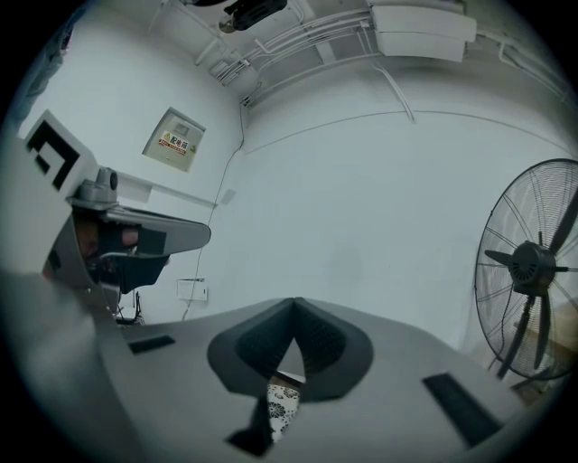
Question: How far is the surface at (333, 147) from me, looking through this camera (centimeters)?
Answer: Around 93.8 cm.

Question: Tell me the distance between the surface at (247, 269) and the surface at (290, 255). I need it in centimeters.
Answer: Around 46.1 cm.

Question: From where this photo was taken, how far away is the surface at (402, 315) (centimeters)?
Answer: Around 55.3 cm.

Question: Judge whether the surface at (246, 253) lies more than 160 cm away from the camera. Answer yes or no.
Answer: No.

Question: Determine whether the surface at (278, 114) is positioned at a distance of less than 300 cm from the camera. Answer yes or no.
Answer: Yes.

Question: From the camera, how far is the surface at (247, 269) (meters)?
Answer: Around 1.151 m.

